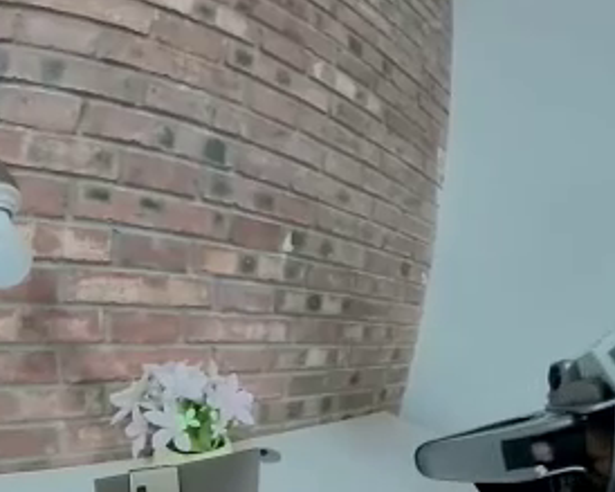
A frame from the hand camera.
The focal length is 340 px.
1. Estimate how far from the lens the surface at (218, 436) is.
That's 392 mm.
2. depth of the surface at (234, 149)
It's about 584 mm away.
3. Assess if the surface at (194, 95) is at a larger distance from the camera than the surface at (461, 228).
No
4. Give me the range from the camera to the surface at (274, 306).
Close to 640 mm.
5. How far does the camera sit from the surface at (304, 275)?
The camera is 685 mm from the surface at (304, 275).
